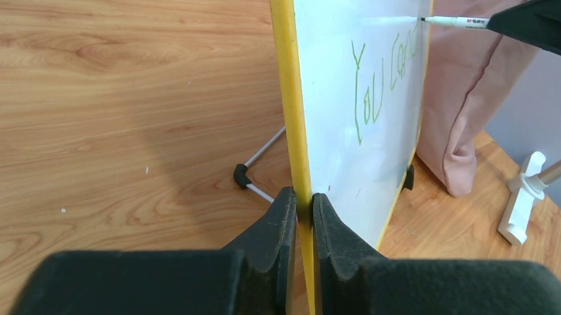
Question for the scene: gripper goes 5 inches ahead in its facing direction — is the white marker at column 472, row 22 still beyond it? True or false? True
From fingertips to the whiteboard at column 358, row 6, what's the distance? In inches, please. I'd put it at 3.7 inches.
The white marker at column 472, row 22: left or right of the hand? Should be right.
